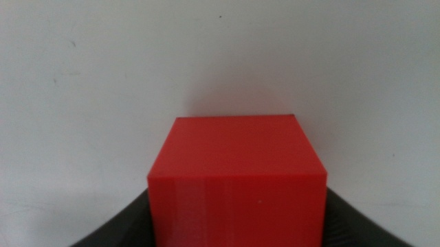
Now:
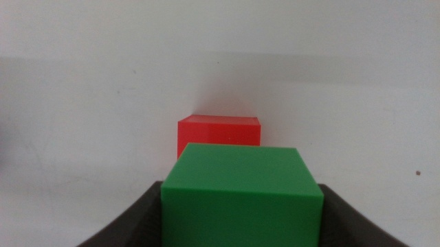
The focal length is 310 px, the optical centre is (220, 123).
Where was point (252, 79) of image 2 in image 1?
[287, 47]
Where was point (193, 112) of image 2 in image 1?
[185, 112]
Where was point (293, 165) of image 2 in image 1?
moved
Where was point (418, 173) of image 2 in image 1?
out of view
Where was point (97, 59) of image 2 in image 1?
[9, 25]
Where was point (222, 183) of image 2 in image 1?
moved
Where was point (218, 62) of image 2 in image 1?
[221, 18]
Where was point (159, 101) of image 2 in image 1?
[124, 94]
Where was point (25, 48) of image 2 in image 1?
out of view
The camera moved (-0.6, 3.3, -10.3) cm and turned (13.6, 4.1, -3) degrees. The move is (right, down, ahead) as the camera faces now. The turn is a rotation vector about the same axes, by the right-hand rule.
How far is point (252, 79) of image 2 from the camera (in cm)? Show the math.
In image 1: (287, 47)
Lens distortion: small
Without the rotation = (287, 47) rotated by (-13.6, -4.1, 3) degrees = (264, 125)
Shift in y = 125 - 79 = 46 px
Pixels from centre = 125 - 123 = 2 px
Depth = (focal length * move down - pixels from centre * move ahead) / shift = (310 * 3.3 - 2 * (-10.3)) / 46 = (1023 - (-20.6)) / 46 = 1043.6 / 46 = 22.7 cm
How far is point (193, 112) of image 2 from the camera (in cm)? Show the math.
In image 1: (185, 112)
Lens distortion: small
Without the rotation = (185, 112) rotated by (-13.6, -4.1, 3) degrees = (160, 184)
Shift in y = 184 - 112 = 72 px
Pixels from centre = 184 - 123 = 61 px
Depth = (focal length * move down - pixels from centre * move ahead) / shift = (310 * 3.3 - 61 * (-10.3)) / 72 = (1023 - (-628.3)) / 72 = 1651.3 / 72 = 22.9 cm
